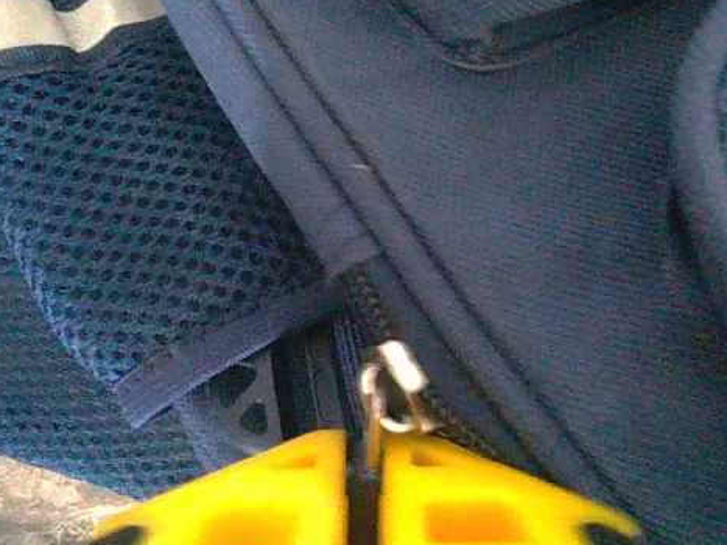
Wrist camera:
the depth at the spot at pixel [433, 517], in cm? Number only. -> 7.1
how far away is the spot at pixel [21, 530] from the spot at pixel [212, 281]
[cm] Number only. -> 9.7
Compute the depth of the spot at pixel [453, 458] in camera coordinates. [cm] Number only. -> 8.0
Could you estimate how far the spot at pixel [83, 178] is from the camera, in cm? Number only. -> 11.3
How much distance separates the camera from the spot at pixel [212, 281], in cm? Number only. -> 11.2
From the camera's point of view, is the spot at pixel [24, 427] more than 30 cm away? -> no
